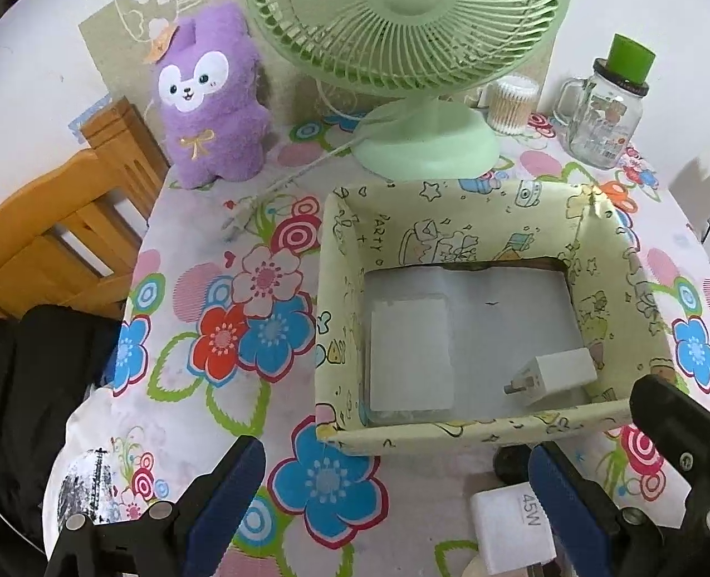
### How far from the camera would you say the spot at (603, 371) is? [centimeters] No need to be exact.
about 19 cm

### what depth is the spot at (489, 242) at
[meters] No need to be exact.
about 0.24 m

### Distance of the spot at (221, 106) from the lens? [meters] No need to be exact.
about 0.31 m

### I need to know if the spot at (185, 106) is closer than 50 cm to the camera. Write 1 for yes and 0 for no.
1

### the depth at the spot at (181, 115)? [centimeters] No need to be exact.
about 31 cm

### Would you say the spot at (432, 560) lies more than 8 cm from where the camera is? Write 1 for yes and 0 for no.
1

